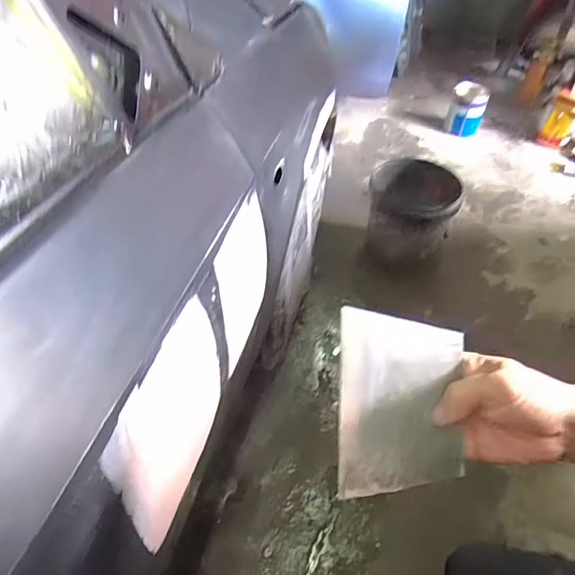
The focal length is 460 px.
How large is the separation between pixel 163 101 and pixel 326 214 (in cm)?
145.0

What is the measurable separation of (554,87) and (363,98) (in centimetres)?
95.4

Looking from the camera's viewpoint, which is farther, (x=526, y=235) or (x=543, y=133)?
(x=543, y=133)

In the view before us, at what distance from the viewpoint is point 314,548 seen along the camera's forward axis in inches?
42.32

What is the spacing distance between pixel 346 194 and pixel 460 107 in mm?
710

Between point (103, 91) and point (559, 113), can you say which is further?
point (559, 113)

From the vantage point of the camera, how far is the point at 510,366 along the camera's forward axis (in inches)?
14.02

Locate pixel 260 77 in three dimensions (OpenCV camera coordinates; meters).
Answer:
(-0.060, -0.465, 1.008)

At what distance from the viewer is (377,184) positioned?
1.627 m

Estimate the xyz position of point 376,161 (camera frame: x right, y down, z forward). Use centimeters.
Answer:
(42.3, -60.0, 217.0)

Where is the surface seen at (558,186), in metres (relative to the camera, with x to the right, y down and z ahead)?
(1.188, -0.445, 2.000)

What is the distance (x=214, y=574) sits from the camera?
3.352 ft

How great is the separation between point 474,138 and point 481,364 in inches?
84.72

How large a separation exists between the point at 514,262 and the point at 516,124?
3.023 ft

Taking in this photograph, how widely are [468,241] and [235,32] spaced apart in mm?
1289

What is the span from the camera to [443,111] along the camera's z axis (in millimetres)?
2474

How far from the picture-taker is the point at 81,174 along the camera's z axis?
40.9 centimetres

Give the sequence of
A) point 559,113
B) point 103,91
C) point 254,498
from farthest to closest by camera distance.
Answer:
point 559,113 > point 254,498 > point 103,91

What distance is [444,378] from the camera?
37.2cm

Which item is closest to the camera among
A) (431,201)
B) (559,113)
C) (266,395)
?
(266,395)

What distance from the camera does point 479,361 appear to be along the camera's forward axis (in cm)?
37.1

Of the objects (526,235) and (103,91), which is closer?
(103,91)

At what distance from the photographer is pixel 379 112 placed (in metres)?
2.621
